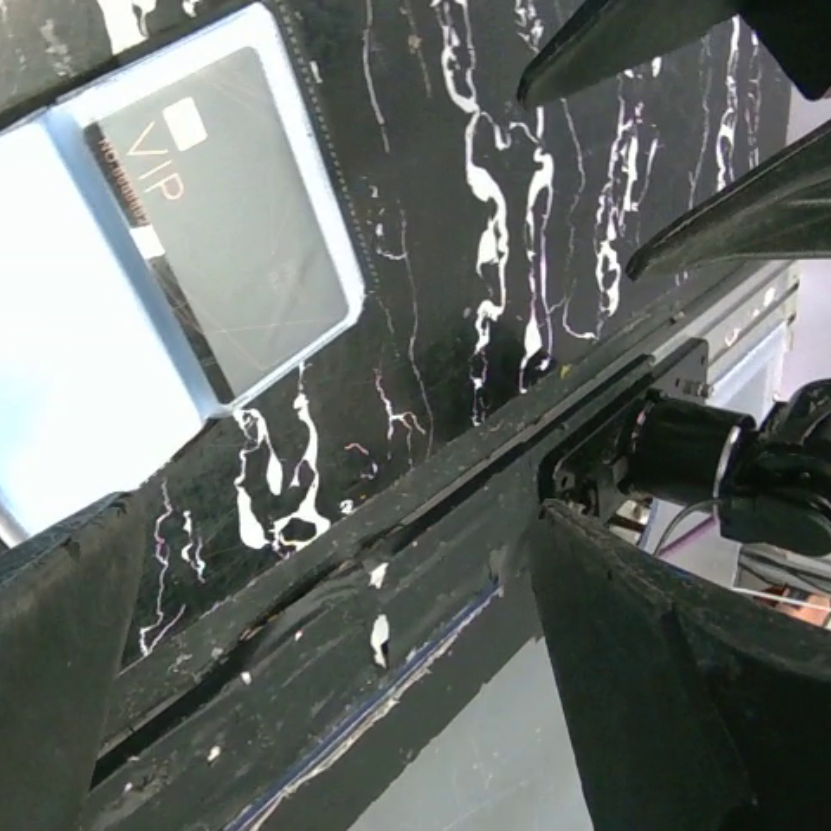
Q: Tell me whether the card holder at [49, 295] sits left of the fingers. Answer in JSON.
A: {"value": true}
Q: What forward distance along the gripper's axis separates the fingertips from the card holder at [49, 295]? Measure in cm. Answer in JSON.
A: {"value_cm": 6.0}
